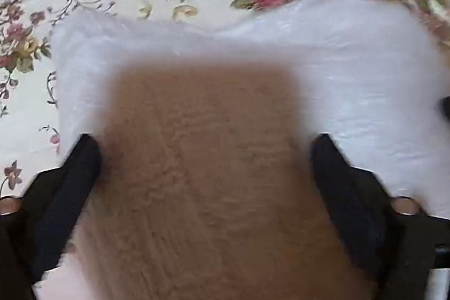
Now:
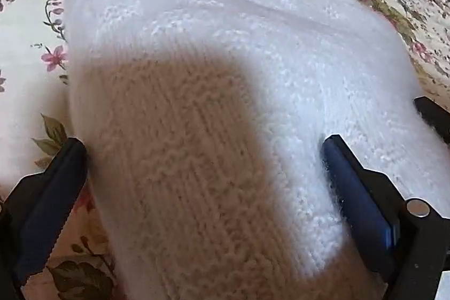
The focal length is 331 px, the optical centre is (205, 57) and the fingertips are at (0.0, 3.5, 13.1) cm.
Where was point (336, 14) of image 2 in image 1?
[337, 25]
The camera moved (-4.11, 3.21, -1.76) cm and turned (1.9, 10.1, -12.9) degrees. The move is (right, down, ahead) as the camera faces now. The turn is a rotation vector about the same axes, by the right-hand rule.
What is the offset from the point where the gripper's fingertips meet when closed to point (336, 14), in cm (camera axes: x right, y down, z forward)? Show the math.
Same point in image 1: (337, 25)
Lens distortion: small
Corrected for the turn = (337, 25) rotated by (-1.9, -10.1, 12.9) degrees = (276, 60)
Parallax in x = 276 − 336 = -60 px
Pixels from centre = 276 − 205 = 71 px
Depth = (focal length × move right − pixels from centre × move ahead) ÷ parallax = (331 × (-4.11) − 71 × (-1.76)) ÷ (-60) = (-1360.41 − (-124.96)) ÷ (-60) = -1235.45 ÷ (-60) = 20.6 cm
Right of the camera ≈ 8.7 cm
Down from the camera ≈ -2.8 cm
Offset = (right, down, depth) − fingertips = (8.7, -2.8, 20.6) − (0.0, 3.5, 13.1) = (8.7, -6.3, 7.5) cm
Would closing now pinch that exact spot? no
